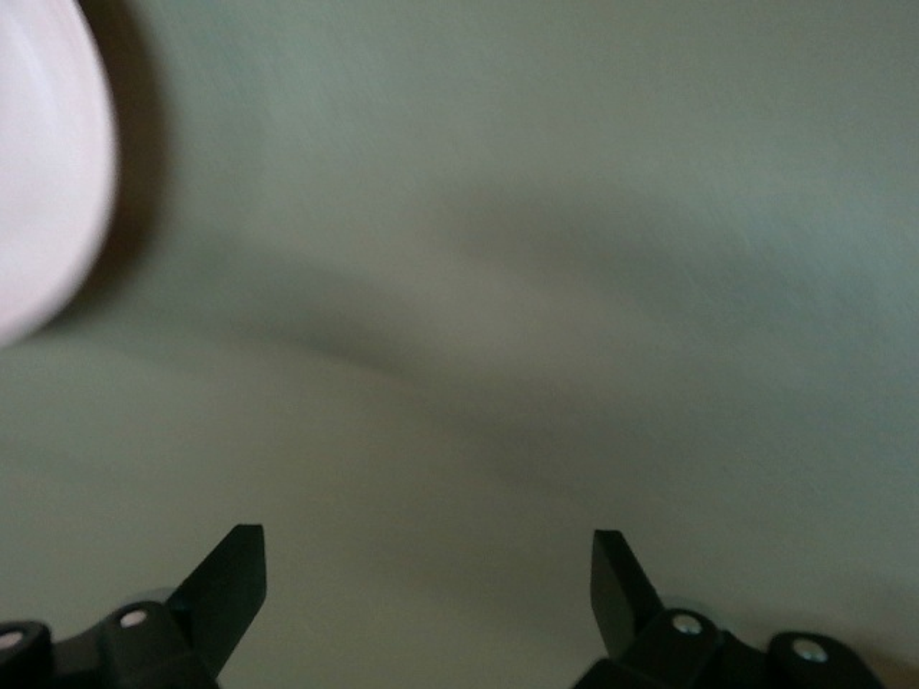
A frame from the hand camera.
Along the approach axis, how far is the pink plate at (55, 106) ahead of the jaws?
The forward offset of the pink plate from the gripper's fingertips along the gripper's pointing direction is 6.7 cm.
Must the jaws be moved left so they line up with the pink plate?
Yep.
